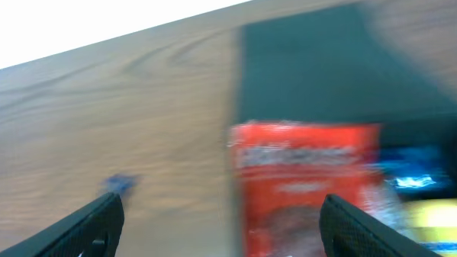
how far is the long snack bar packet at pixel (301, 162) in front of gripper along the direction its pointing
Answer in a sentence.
Counting only the direction the gripper points, the long snack bar packet at pixel (301, 162) is ahead of the jaw tips by 9.9 cm.

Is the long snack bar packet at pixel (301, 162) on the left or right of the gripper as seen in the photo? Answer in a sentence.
To center on the long snack bar packet at pixel (301, 162), the arm must translate right.

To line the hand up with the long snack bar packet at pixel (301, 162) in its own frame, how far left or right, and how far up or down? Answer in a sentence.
In the gripper frame, pointing the fingers straight at the long snack bar packet at pixel (301, 162) calls for a shift of 6.9 cm right and 5.0 cm down.

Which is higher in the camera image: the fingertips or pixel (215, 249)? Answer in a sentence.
The fingertips are higher in the camera image.

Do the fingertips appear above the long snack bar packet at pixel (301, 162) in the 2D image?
No.

